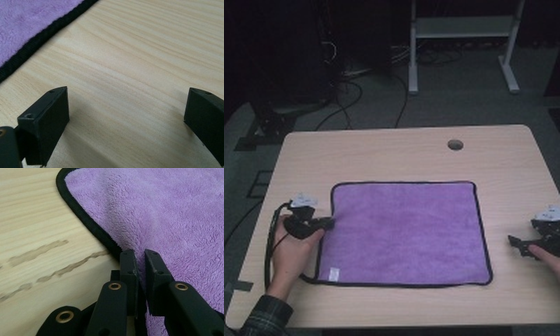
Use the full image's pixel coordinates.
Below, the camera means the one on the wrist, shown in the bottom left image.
Which is further off, the black hem seen at (89, 223) or the spot at pixel (160, 269)?
Options: the spot at pixel (160, 269) | the black hem seen at (89, 223)
the black hem seen at (89, 223)
I want to know how far the spot at pixel (149, 190) is from the camera.
Options: 10.3 inches | 6.4 inches | 4.0 inches
6.4 inches
Tell me the distance between the spot at pixel (17, 246) and the black hem seen at (89, 223).
Options: 2.4 inches | 1.5 inches | 1.0 inches
2.4 inches
Depth to the spot at pixel (58, 297), please.
Options: 3.1 inches | 2.1 inches | 4.4 inches
4.4 inches
What's the straight distance from the spot at pixel (50, 251) over to the spot at pixel (17, 235)?
Options: 3.1 inches | 2.0 inches | 4.9 inches | 1.2 inches
1.2 inches
Please report the distance between the lens and the spot at pixel (17, 235).
Options: 5.2 inches | 24.1 inches | 51.7 inches | 11.2 inches
5.2 inches
Quick one: depth of the spot at pixel (50, 251)?
Options: 5.0 inches | 1.5 inches | 9.3 inches | 2.7 inches
5.0 inches
i need the depth for the spot at pixel (17, 246)
Options: 7.8 inches | 5.0 inches
5.0 inches
